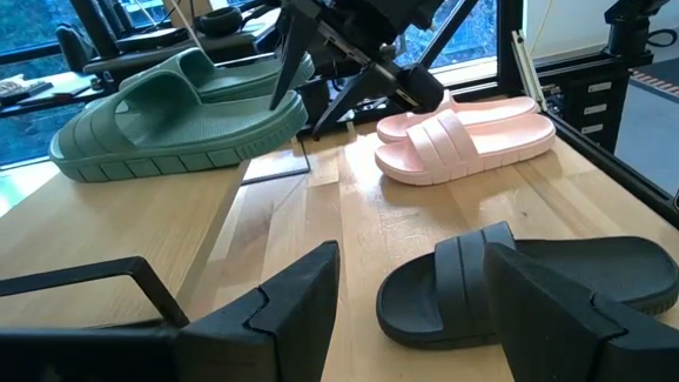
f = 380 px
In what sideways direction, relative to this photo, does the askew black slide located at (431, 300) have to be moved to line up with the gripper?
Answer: left
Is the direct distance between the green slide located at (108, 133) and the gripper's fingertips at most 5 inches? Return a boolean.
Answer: False
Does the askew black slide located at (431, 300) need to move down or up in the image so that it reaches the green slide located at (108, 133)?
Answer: up
